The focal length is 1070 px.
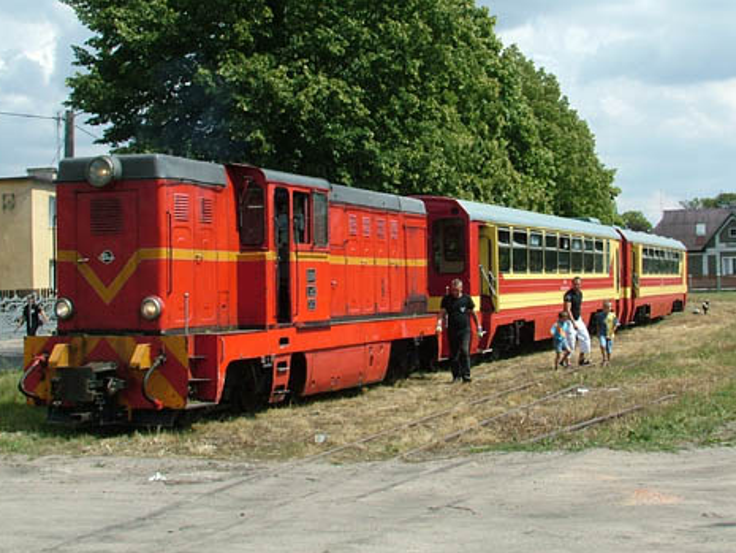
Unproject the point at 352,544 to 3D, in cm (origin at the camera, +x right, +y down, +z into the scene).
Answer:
(-11, 194, 793)

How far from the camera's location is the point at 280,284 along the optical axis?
15118 millimetres

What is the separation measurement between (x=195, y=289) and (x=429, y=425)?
11.4ft

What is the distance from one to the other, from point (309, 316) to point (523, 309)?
879 centimetres

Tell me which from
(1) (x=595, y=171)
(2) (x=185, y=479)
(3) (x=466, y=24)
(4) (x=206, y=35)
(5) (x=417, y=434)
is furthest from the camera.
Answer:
(1) (x=595, y=171)

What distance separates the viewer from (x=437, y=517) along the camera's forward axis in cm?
880

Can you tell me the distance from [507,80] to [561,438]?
2809 cm

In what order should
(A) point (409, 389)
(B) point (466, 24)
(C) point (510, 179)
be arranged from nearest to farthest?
1. (A) point (409, 389)
2. (B) point (466, 24)
3. (C) point (510, 179)

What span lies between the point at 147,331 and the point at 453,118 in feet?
59.1

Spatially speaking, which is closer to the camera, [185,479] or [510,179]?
[185,479]

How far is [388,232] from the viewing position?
1864cm

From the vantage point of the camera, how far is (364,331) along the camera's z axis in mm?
17165

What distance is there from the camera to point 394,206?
18998 millimetres

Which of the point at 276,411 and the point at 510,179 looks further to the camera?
the point at 510,179

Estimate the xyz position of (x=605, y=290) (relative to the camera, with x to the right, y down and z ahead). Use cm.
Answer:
(663, 40, 2972)

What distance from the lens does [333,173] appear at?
22970mm

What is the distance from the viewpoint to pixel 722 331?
3028 centimetres

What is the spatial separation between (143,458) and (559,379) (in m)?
8.52

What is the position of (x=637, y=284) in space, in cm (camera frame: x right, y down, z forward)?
(864, 26, 3414)

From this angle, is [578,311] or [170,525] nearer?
[170,525]

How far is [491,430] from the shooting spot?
43.6 feet

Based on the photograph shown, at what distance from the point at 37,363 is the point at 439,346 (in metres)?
8.58

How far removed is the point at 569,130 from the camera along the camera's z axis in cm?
5272
